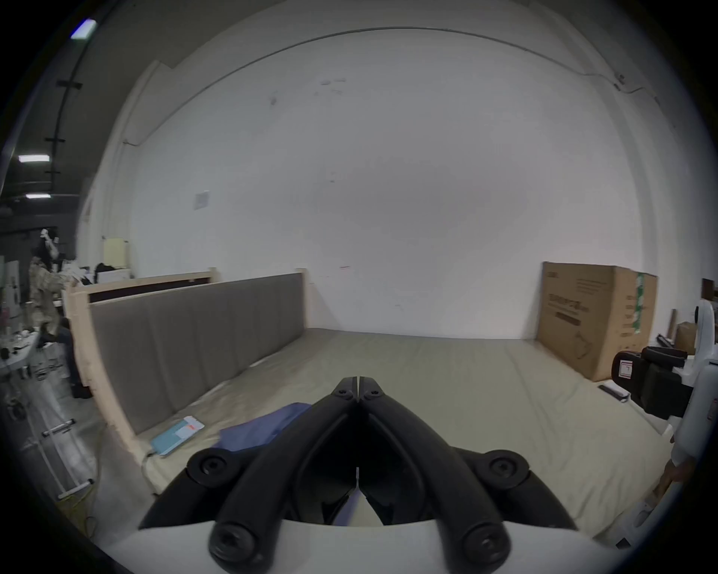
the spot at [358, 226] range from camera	121 centimetres.
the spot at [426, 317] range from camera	119 centimetres.
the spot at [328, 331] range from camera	126 centimetres.
